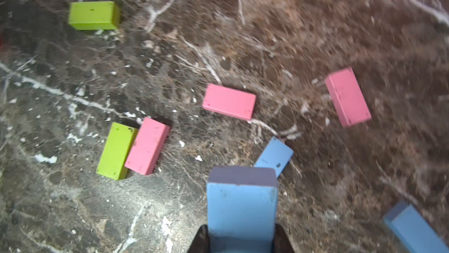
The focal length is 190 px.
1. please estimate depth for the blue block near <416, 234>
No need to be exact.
Approximately 20 cm.
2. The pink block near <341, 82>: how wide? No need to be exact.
Just about 3 cm.
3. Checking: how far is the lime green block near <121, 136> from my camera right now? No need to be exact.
About 23 cm.
